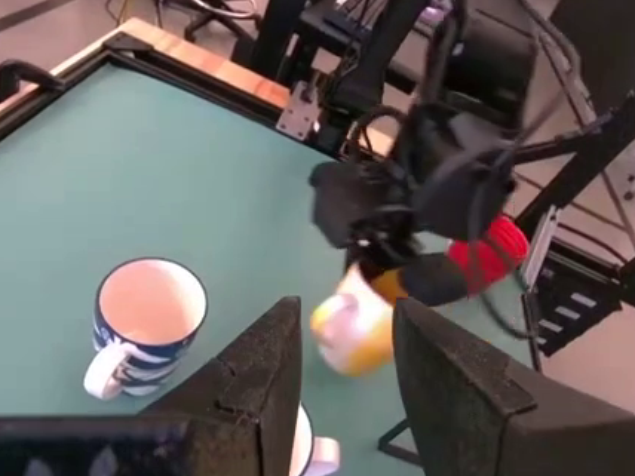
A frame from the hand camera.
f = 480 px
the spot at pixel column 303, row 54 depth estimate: 1136 millimeters.
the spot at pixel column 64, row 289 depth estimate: 462 millimeters.
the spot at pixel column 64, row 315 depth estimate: 445 millimeters.
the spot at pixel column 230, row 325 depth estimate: 510 millimeters.
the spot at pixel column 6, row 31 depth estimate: 2217 millimeters.
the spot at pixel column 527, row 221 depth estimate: 810 millimeters.
